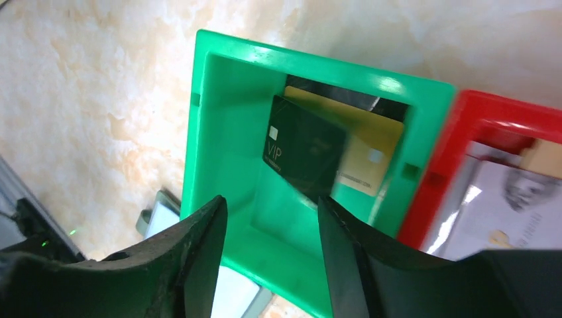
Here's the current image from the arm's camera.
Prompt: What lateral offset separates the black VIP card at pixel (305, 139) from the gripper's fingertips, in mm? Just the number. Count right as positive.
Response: 19

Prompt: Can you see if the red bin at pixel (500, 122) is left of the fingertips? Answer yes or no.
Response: no

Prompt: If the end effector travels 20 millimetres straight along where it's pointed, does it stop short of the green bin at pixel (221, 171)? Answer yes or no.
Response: yes

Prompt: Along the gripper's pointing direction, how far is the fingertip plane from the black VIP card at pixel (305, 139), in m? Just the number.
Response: 0.047

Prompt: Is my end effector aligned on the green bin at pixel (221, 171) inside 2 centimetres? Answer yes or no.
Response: no

